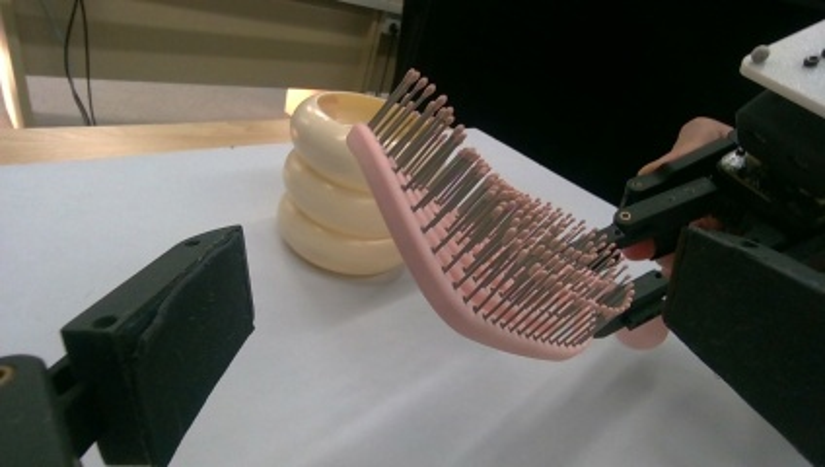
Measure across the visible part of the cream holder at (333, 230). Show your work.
Real size: about 12.1 cm
Opposite edges: (321, 92), (344, 274)
Size in pixels = sqrt((344 - 321)^2 + (274 - 92)^2) = 183 px
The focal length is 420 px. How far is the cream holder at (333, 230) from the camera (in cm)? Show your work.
Depth = focal length * real size / size in pixels = 420 * 12.1 / 183 = 27.8 cm
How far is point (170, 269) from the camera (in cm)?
7.0
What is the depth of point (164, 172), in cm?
33.0
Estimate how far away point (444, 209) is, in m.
0.104
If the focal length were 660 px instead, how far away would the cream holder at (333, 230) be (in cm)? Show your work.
Depth = focal length * real size / size in pixels = 660 * 12.1 / 183 = 43.6 cm
